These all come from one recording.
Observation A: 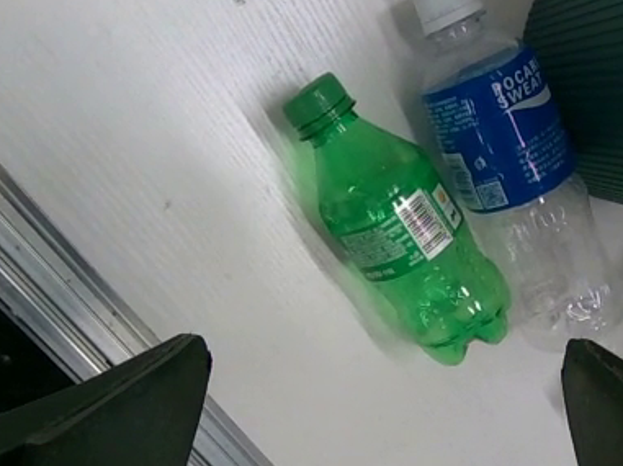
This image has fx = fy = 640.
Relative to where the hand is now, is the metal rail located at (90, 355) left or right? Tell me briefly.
Confirmed: left.
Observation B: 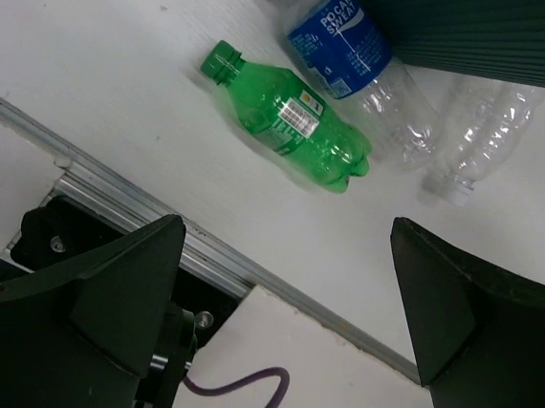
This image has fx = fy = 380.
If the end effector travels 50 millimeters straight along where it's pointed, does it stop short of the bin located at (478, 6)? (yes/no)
yes
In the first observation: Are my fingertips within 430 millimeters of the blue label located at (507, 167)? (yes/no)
yes
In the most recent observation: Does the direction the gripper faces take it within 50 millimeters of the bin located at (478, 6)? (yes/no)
no
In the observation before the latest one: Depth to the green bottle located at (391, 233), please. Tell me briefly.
Around 301 millimeters.
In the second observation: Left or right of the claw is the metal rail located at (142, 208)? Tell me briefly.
The metal rail located at (142, 208)? left.
